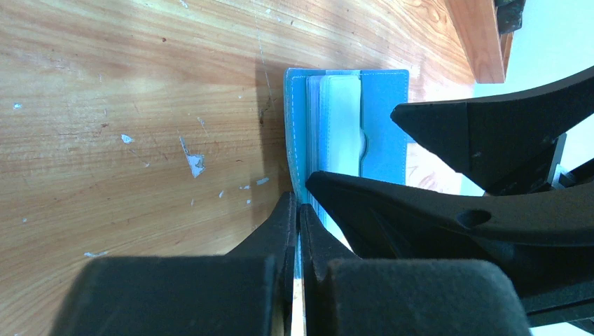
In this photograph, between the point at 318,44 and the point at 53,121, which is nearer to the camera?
the point at 53,121

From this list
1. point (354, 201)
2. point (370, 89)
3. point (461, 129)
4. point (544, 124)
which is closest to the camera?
point (354, 201)

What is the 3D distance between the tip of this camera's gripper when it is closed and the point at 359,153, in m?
0.09

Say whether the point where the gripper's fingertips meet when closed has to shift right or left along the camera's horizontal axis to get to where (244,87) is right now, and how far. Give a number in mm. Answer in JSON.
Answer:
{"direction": "left", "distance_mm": 26}

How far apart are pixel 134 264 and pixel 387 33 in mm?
265

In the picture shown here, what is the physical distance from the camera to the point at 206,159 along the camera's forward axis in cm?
12.9

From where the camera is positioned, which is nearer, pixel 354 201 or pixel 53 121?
pixel 53 121

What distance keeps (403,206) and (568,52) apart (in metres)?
0.69

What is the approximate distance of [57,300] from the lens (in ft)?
0.31

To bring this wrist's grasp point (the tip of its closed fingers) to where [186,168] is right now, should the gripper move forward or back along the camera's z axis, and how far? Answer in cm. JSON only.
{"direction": "back", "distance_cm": 2.7}

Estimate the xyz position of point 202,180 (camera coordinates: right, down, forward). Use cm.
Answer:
(-4.3, 0.4, 12.9)

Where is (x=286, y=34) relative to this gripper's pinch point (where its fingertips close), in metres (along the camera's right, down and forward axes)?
(-0.008, -0.089, 0.007)

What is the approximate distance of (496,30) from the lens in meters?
0.40

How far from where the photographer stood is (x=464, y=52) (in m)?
0.48

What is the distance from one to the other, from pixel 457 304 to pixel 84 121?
10.7cm

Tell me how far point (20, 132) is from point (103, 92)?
24 mm

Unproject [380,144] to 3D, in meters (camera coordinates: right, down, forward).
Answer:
(0.058, -0.020, 0.225)

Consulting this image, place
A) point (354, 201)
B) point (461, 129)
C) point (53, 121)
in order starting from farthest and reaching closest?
point (461, 129) → point (354, 201) → point (53, 121)

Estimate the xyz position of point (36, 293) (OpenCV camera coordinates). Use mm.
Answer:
(-79, 36, 89)

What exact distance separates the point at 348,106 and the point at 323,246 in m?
0.12

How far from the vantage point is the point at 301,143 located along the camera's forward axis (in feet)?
0.47

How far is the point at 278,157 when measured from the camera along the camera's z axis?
16.6cm

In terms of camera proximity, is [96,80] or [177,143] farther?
[177,143]

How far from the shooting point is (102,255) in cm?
10.2

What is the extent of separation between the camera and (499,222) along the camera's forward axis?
8.5 cm

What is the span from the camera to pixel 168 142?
0.375ft

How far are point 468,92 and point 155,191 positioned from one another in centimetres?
58.9
